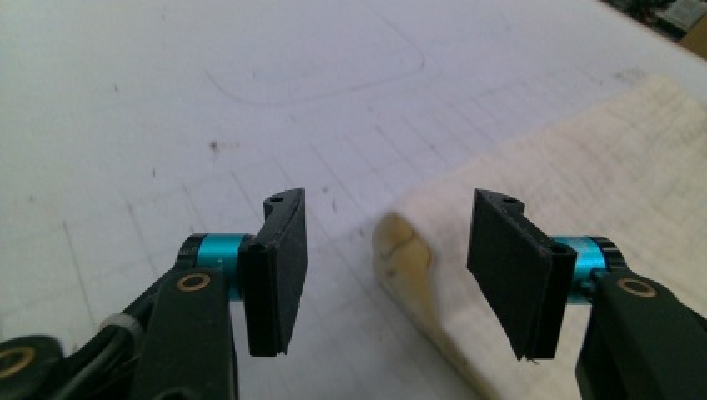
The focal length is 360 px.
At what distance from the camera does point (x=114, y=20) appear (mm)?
around 200 mm
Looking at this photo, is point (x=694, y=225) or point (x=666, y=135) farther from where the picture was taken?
point (x=666, y=135)
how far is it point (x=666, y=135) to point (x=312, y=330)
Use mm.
around 292 mm
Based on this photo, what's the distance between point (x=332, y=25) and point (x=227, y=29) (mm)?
around 72 mm
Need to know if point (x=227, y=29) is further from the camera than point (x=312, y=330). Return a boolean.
true
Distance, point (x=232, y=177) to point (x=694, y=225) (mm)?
around 247 mm
